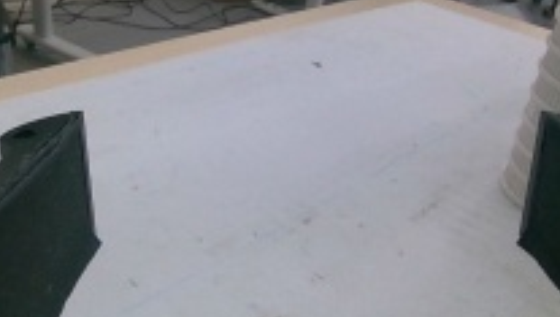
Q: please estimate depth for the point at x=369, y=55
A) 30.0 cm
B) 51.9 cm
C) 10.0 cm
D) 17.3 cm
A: B) 51.9 cm
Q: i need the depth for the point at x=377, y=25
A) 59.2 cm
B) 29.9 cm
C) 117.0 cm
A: A) 59.2 cm
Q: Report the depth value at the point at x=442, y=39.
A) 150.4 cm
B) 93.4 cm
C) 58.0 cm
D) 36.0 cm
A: C) 58.0 cm
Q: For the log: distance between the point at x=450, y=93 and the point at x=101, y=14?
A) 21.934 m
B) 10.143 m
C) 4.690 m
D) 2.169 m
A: D) 2.169 m
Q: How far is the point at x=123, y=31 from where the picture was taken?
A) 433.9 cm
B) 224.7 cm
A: B) 224.7 cm
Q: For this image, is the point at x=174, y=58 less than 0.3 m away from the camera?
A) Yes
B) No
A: B) No
